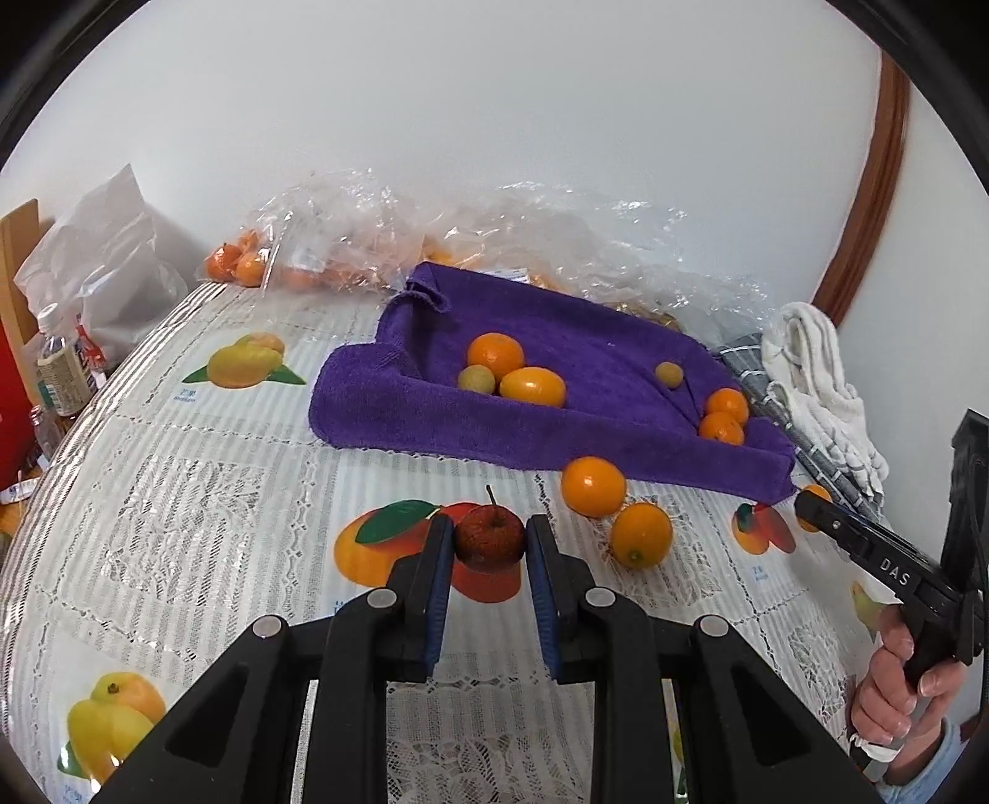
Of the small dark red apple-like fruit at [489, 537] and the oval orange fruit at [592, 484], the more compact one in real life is the small dark red apple-like fruit.
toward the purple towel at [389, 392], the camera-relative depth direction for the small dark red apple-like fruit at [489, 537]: farther
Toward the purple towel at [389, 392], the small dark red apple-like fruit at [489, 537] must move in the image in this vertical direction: up.
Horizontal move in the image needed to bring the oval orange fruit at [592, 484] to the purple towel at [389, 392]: left.
